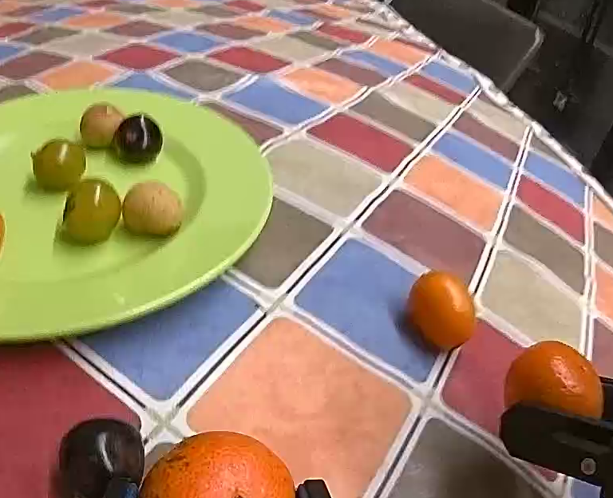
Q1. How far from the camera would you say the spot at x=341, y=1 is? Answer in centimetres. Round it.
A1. 86 centimeters

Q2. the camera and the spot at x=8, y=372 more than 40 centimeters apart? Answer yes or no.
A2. no

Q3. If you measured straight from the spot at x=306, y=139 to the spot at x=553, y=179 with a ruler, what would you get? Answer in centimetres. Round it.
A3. 25 centimeters

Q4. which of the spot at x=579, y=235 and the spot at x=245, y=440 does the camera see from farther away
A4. the spot at x=579, y=235

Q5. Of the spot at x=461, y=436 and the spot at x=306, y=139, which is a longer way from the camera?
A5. the spot at x=306, y=139

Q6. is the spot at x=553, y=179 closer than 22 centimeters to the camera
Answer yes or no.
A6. no

